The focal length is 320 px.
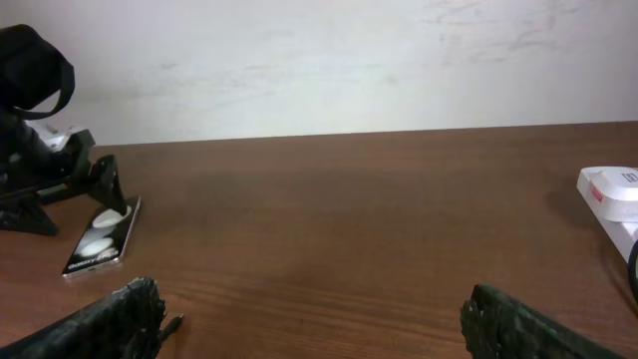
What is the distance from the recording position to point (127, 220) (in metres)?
0.478

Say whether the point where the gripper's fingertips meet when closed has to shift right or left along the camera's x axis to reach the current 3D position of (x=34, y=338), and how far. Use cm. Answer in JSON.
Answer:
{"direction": "left", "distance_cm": 5.2}

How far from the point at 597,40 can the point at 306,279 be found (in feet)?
1.740

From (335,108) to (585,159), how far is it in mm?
394

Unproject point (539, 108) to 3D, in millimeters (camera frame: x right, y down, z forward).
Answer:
(368, -116, 528)

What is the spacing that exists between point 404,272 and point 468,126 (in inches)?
14.47

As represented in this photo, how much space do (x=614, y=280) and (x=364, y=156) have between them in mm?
349

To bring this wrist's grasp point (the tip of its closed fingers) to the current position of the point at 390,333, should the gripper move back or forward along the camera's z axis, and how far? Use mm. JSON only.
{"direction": "forward", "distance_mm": 169}

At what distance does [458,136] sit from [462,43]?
14.9 cm

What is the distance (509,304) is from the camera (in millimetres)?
77

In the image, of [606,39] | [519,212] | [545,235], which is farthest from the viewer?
[606,39]

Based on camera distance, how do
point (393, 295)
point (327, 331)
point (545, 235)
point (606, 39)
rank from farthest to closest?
point (606, 39) → point (545, 235) → point (393, 295) → point (327, 331)

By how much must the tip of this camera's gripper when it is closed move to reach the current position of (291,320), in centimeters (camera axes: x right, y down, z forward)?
(-2.2, 9.3, 19.5)

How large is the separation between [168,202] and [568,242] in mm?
526

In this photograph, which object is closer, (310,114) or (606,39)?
(606,39)

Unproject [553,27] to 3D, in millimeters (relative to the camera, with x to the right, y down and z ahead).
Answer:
(347, -221, 468)

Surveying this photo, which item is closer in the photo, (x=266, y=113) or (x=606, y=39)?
(x=606, y=39)

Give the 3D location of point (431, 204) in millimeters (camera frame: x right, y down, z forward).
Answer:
(143, 33, 403)

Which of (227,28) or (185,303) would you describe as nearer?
(185,303)

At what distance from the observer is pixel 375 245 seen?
13.98 inches

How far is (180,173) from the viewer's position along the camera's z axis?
61.4cm

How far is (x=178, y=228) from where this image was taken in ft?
1.476

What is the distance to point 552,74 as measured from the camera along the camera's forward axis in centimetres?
49.9

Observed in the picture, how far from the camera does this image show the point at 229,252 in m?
0.386

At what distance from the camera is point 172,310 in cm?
32.3

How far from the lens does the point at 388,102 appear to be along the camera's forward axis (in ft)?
1.939

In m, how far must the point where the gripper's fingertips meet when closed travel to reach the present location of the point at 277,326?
0.218
